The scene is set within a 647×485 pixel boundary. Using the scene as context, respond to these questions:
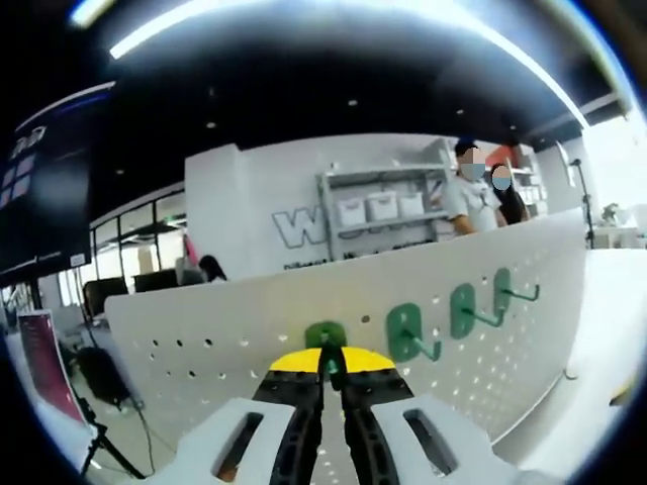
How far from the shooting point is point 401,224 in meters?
2.499

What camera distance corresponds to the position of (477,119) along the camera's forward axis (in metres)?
2.258

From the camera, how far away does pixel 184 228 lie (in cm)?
271.8

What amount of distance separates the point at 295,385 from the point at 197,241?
105.72 inches

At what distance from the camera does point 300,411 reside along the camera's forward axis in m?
0.054

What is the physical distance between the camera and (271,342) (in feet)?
0.391

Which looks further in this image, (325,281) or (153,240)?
(153,240)

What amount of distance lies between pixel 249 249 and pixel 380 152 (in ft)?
6.785

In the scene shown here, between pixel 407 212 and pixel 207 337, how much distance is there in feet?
7.267

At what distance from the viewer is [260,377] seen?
0.389 feet

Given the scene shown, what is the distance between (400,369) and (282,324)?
0.089 m

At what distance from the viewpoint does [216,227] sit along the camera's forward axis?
2301mm

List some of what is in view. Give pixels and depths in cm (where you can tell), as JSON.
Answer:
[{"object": "white perforated mounting plate", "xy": [243, 333], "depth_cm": 11.7}, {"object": "dark screen", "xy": [51, 192]}, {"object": "green hook", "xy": [327, 336], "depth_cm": 11.8}, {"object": "tripod leg", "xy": [101, 445]}]

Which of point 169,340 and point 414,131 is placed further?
point 414,131

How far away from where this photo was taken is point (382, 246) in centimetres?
248.8

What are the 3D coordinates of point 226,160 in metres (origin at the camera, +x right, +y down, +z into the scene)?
(-1.262, -1.101, 2.343)

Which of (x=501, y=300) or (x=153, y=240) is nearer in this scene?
(x=501, y=300)

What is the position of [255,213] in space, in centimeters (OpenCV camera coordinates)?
(-87.3, -41.0, 249.5)
